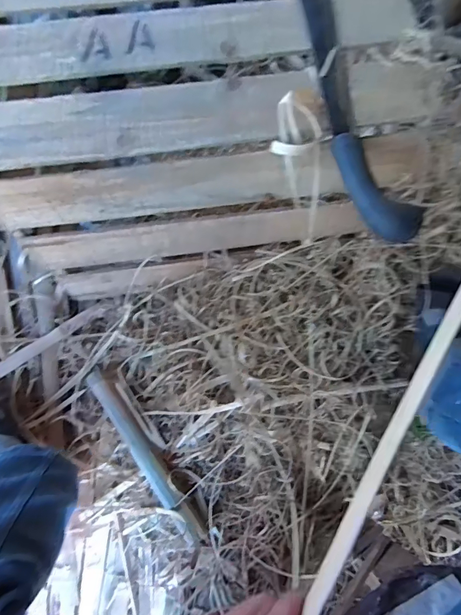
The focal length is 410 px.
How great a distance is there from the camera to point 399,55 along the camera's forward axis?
0.55 m

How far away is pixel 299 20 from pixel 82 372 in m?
0.65

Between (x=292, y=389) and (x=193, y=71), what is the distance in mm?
803

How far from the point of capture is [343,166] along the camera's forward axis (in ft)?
1.57

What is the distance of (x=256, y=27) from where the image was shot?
576 mm

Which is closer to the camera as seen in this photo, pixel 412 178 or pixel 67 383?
pixel 412 178

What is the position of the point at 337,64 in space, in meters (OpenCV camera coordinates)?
(0.132, -0.289, 0.541)

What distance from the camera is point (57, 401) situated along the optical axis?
2.485ft

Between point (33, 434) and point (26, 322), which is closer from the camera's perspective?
point (33, 434)

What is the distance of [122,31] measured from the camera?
58.2 cm

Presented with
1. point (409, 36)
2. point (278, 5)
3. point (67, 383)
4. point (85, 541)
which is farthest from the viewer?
point (67, 383)

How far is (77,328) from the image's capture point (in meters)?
0.81

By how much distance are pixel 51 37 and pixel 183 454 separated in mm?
628

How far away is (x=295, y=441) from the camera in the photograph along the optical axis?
65.3 cm

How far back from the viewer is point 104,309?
0.82 metres

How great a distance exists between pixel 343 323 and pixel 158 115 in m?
0.41

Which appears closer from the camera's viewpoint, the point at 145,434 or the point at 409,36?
the point at 409,36

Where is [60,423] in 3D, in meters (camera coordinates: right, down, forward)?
(-0.318, 0.223, 0.749)

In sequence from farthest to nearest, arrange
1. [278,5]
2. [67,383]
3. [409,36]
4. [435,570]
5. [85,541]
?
[67,383] > [85,541] > [278,5] > [409,36] > [435,570]

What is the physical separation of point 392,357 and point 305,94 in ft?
1.46

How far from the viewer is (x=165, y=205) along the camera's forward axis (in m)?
0.60

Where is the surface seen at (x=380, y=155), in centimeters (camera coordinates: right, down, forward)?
(19.2, -18.7, 54.8)

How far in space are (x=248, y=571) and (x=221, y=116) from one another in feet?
2.17
